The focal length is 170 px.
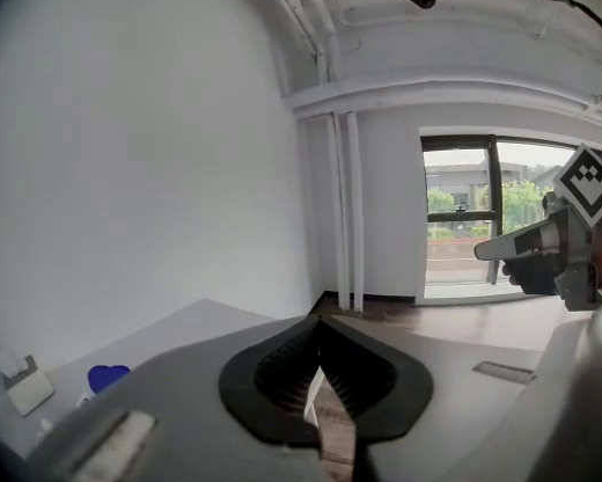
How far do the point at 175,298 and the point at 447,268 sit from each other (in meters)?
2.395

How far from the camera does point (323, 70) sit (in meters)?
1.220

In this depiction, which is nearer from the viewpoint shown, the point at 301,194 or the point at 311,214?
the point at 301,194

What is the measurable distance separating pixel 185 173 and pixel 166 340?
61.4 cm

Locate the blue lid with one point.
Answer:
(108, 378)

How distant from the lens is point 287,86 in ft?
4.183

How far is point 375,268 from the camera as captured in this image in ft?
5.553

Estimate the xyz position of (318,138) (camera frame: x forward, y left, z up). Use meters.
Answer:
(1.636, -0.175, 1.065)

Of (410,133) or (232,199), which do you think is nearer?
(232,199)

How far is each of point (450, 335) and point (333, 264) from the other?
133.0 centimetres

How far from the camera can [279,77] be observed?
1170mm

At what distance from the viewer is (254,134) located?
3.213ft

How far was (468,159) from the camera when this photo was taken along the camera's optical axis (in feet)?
4.282

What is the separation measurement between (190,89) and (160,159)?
37.7 centimetres

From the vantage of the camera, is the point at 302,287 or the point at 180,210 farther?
the point at 302,287

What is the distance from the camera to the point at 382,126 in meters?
1.356

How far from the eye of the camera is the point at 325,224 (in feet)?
5.992

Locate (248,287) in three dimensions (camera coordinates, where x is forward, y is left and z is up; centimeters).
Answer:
(97.1, 30.1, -26.8)
